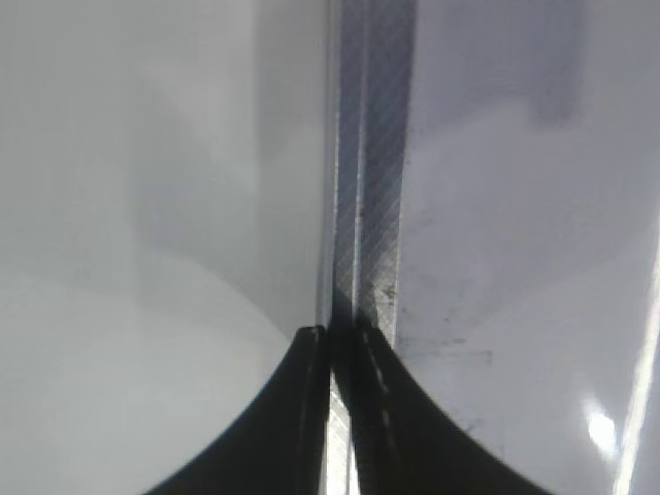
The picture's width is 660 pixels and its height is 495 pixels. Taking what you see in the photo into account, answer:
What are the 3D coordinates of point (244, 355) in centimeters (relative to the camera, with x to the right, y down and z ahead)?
(-2.2, 3.2, 13.0)

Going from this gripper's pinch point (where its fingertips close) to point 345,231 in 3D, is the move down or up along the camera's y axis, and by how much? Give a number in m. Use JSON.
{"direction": "up", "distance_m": 0.035}

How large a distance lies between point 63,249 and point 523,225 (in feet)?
0.359

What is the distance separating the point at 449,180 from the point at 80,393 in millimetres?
104

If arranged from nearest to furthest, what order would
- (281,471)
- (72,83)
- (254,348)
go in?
1. (281,471)
2. (72,83)
3. (254,348)

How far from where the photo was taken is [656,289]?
0.138 metres

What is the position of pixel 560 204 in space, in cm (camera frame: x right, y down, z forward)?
(5.7, -0.6, 12.7)

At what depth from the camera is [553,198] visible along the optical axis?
126mm

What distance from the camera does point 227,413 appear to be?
133mm

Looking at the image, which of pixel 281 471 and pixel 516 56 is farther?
pixel 516 56

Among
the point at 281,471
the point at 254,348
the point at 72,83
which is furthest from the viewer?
the point at 254,348

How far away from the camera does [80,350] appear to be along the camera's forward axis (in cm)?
12.3

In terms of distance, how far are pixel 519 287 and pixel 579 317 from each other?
0.066ft

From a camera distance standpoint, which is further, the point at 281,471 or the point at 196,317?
the point at 196,317

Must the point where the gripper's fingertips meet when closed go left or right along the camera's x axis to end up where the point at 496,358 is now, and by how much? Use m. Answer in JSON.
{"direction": "right", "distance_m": 0.042}

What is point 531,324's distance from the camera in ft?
0.442

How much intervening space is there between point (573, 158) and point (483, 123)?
2.5 centimetres

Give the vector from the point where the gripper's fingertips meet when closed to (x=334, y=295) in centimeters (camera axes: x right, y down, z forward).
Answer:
(-0.2, -1.9, 0.6)

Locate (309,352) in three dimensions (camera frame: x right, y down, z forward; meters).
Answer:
(-0.004, 0.024, 0.101)

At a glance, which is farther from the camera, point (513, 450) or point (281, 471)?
point (513, 450)

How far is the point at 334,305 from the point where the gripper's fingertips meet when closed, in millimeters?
18

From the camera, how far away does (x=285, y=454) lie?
0.227 feet

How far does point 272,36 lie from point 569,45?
0.067 m

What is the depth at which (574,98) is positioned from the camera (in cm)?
12.0

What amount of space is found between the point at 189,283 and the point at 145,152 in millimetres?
32

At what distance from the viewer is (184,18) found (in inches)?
4.23

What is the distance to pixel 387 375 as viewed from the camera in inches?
3.64
